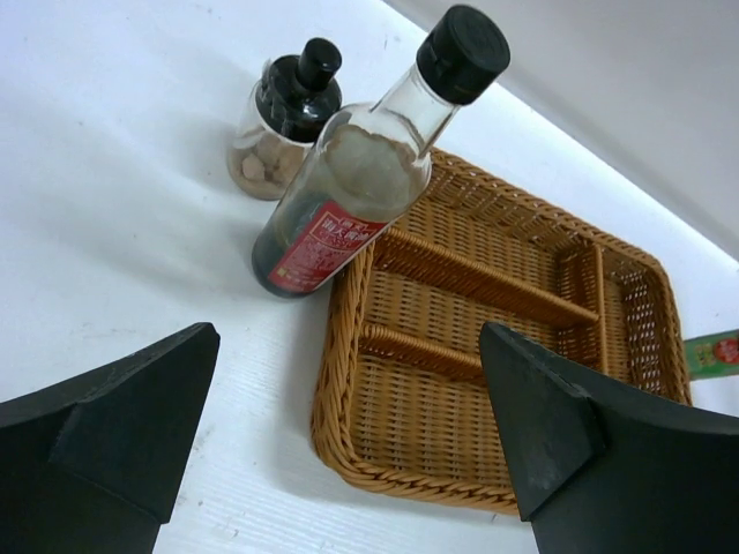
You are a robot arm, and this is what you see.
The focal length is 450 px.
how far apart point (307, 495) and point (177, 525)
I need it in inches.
3.5
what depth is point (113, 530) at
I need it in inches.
3.5
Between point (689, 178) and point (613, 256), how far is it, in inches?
11.8
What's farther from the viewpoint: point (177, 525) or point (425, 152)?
point (177, 525)
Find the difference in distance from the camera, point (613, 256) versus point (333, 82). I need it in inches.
7.7
